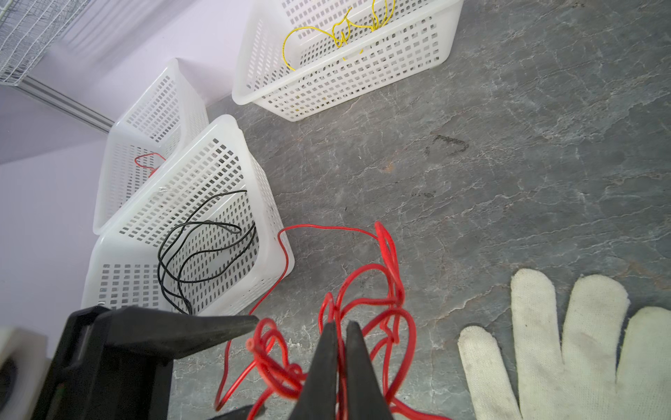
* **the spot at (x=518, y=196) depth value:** 0.24 meters
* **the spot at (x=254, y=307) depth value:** 0.34 meters
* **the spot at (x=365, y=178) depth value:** 0.33 meters
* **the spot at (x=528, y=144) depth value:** 0.25 meters
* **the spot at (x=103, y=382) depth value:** 0.13 meters
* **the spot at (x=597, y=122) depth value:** 0.23 meters
